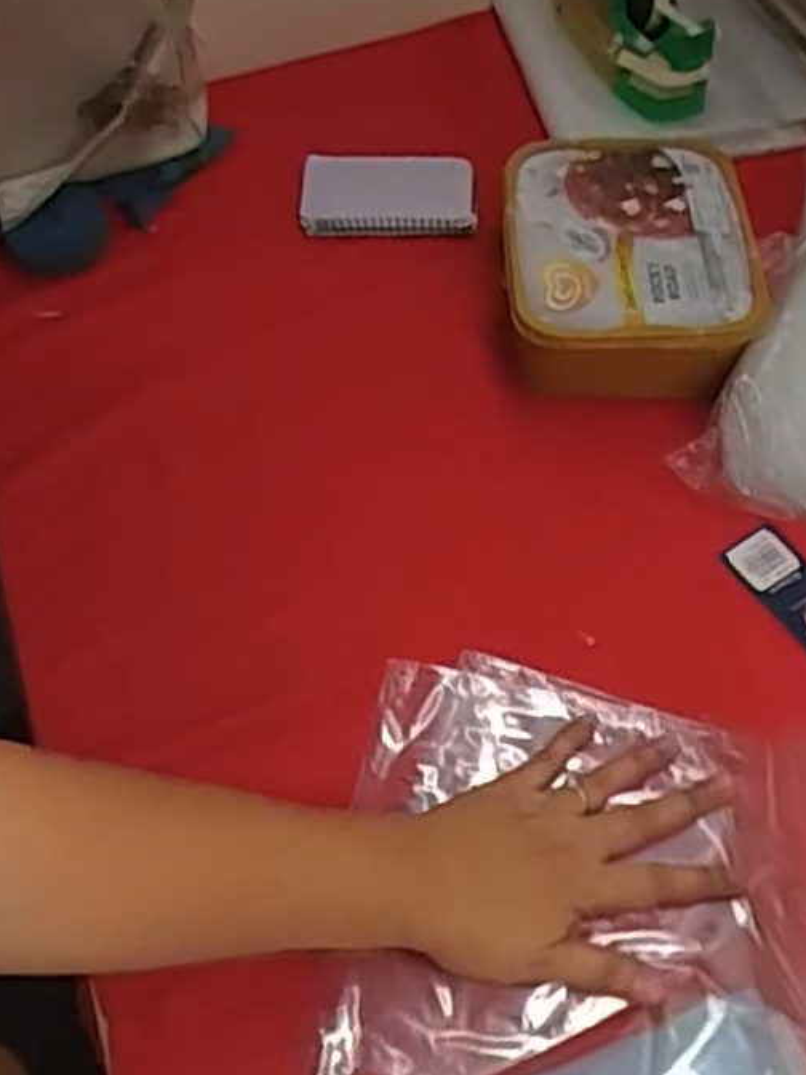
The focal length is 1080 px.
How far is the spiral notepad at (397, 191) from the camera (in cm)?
85.2
